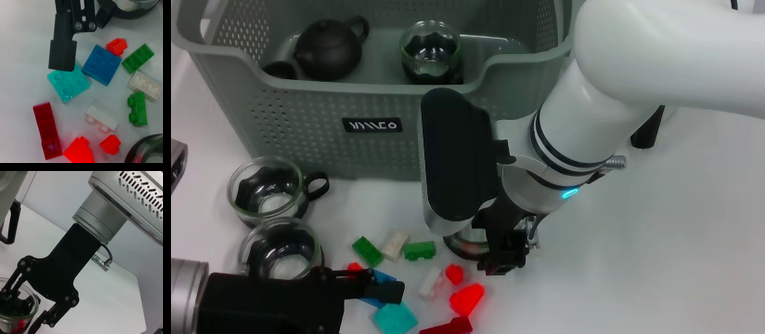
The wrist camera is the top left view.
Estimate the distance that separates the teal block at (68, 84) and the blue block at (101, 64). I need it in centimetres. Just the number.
3.9
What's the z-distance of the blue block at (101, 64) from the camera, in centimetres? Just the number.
20.6
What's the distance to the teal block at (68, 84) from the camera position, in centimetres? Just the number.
20.0
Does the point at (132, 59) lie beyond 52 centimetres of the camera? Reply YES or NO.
NO
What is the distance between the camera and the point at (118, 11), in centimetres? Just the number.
21.0
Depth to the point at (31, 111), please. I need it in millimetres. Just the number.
197
